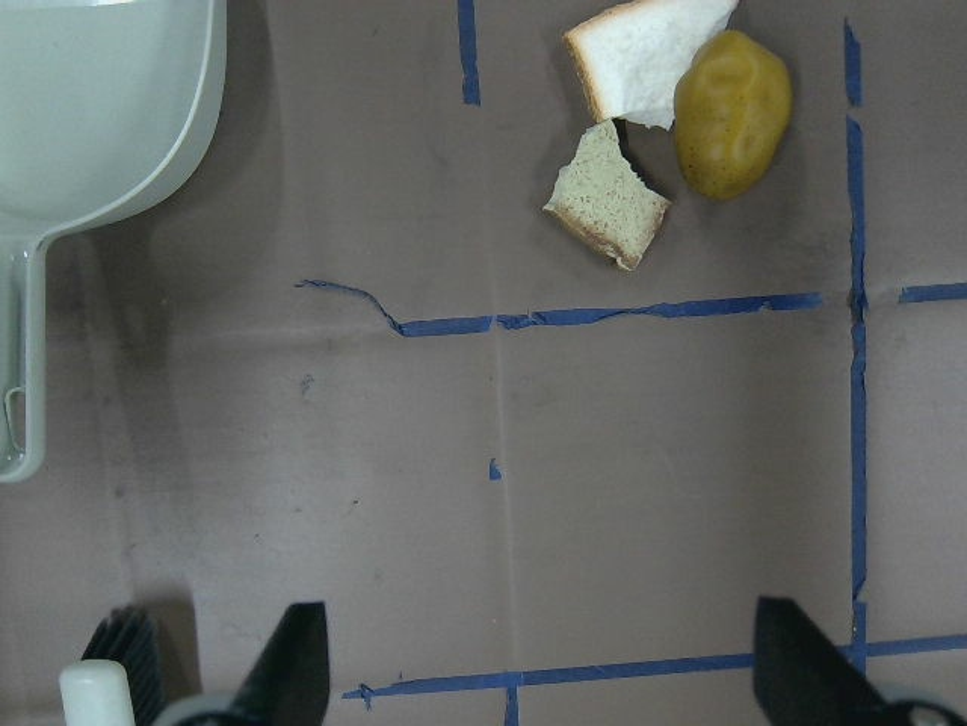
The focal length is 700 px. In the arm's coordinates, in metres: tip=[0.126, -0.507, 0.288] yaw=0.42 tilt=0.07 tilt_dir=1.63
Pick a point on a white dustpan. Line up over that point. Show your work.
White dustpan: pixel (109, 83)
Where the gripper would land: (495, 433)
Gap right in the image ≈ -0.231 m
Gap up in the image ≈ 0.221 m
Image right, in the arm's axes = (cos(yaw), sin(yaw)) = (cos(0.42), sin(0.42)) = (0.913, 0.408)
Image up, in the arm's axes = (-sin(yaw), cos(yaw)) = (-0.408, 0.913)
Move = gap right · image right + gap up · image up = -0.231 · (0.913, 0.408) + 0.221 · (-0.408, 0.913) = (-0.301, 0.108) m
Goal = tip + move = (0.126, -0.507) + (-0.301, 0.108) = (-0.175, -0.399) m
Length of the move = √((-0.301)² + 0.108²) = 0.320 m
Already lined up (within 0.02 m)? 0.320 ≥ 0.02, so no
